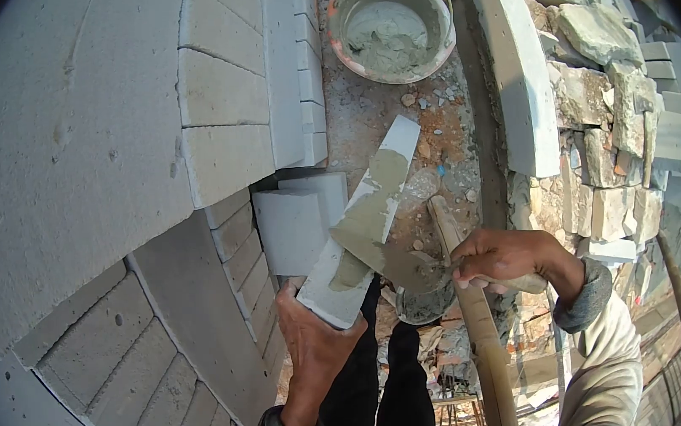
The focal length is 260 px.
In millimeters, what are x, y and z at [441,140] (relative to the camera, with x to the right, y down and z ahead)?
(323, -238, 769)

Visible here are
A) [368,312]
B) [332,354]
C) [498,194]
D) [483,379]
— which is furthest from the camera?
[368,312]

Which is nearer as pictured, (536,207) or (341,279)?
(341,279)

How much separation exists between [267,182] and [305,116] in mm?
377

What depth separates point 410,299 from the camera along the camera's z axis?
802mm

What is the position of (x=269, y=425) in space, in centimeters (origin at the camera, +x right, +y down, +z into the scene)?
(-9.3, 27.8, 24.7)

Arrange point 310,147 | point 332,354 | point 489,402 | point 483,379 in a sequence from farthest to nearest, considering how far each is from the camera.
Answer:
point 310,147 > point 483,379 > point 489,402 > point 332,354

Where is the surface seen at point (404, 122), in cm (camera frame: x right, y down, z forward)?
(17.3, -24.6, 66.2)

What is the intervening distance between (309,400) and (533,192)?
0.97 m

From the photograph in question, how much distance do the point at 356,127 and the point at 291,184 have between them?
269mm

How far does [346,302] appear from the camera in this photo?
0.30 metres

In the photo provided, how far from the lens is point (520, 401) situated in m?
1.04

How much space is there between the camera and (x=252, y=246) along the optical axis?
61.8 centimetres

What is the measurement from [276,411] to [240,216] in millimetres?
423

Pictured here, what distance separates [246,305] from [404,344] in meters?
0.63

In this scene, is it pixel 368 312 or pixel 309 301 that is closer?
pixel 309 301

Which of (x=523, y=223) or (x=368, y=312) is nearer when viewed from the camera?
(x=523, y=223)

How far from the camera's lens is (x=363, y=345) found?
595 mm

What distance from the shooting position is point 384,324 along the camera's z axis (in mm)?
1012

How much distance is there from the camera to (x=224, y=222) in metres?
0.49

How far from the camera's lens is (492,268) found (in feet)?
0.77

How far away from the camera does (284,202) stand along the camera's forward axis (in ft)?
2.31

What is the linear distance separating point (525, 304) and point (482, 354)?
88.0 cm
